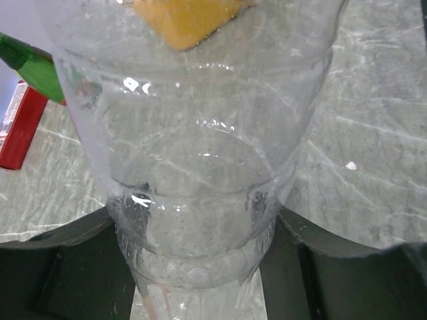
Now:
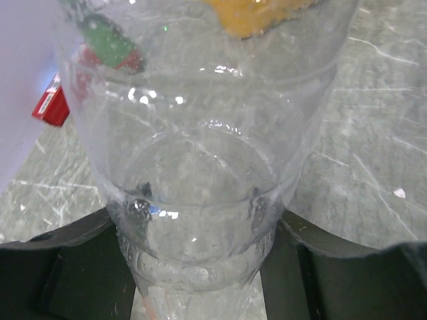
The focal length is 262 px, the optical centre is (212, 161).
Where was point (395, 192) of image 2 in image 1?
[348, 166]
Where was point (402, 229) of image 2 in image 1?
[359, 198]
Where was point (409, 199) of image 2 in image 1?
[360, 170]
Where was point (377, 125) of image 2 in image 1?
[320, 108]
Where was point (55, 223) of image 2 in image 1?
hidden
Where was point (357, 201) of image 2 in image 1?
[316, 181]
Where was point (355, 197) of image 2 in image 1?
[314, 177]
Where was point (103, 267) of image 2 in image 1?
on the gripper
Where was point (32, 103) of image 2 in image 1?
out of view
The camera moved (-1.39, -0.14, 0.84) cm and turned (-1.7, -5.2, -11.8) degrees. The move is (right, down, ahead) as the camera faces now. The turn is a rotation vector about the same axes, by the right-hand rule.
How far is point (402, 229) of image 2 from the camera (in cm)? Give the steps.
Same point in image 1: (359, 198)
Lens distortion: small
With the camera's turn undone = (359, 198) rotated by (1.7, 5.2, 11.8) degrees = (380, 225)
Shift in x = 380 - 402 = -22 px
Pixels from centre = 380 - 212 = 168 px
Depth = (focal length · move right - pixels from centre · move ahead) / shift = (262 · (-1.39) - 168 · 0.84) / (-22) = (-364.18 - 141.12) / (-22) = -505.3 / (-22) = 23.0 cm
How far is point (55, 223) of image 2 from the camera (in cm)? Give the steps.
Same point in image 1: hidden, so can't triangulate
Depth by eye ≈ 41.3 cm
